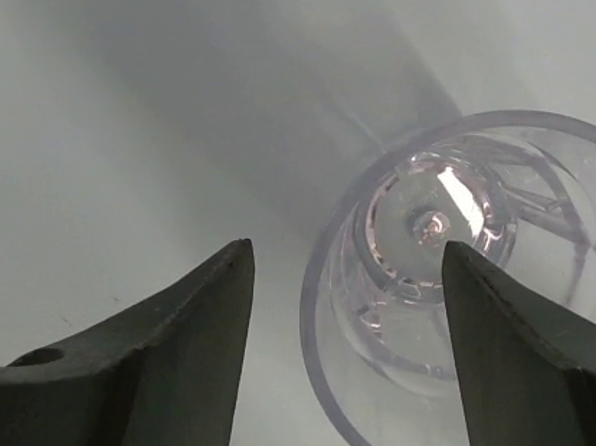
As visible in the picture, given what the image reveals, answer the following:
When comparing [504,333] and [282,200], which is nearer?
[504,333]

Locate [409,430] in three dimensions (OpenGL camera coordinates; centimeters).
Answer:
(4.0, -7.4, -20.3)

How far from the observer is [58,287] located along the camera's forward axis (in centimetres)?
20.3

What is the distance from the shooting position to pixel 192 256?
0.198 m

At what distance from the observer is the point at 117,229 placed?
197mm

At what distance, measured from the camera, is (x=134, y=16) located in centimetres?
18.2

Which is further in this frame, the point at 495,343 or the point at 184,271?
the point at 184,271

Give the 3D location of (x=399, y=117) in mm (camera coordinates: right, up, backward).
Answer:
(34, 35, -184)

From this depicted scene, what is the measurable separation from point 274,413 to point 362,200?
0.084 m

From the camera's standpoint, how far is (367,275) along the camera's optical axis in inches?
7.71

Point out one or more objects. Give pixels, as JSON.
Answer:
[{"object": "clear glass cup", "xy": [562, 258]}]

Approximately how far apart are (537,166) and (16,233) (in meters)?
0.178

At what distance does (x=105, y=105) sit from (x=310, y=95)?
0.220 feet

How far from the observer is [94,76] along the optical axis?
187 mm

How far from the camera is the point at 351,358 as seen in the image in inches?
7.94

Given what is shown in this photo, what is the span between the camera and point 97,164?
0.193 metres

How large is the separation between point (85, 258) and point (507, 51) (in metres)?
0.158
